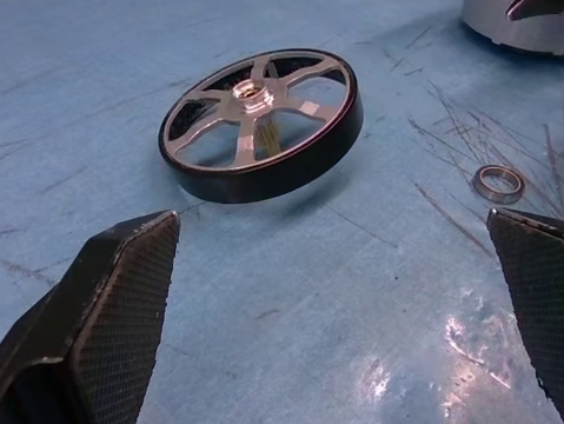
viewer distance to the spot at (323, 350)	14.0 centimetres
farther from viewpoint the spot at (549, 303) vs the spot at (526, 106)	the spot at (526, 106)
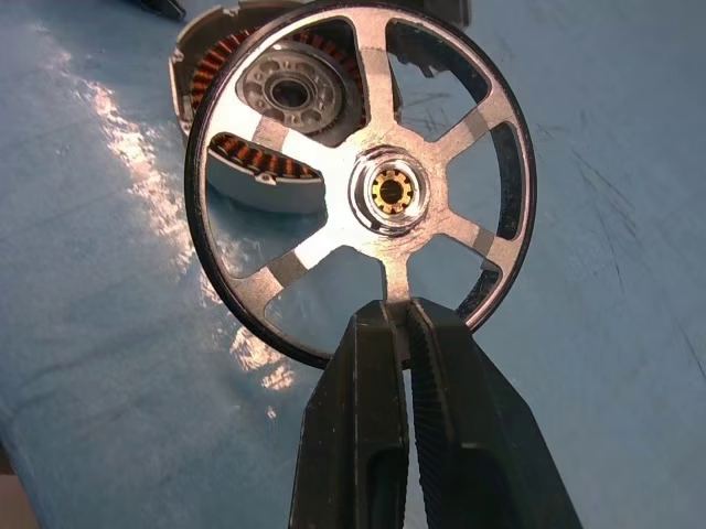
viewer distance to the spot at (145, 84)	20.2 centimetres
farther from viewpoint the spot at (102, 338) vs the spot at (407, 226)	the spot at (102, 338)
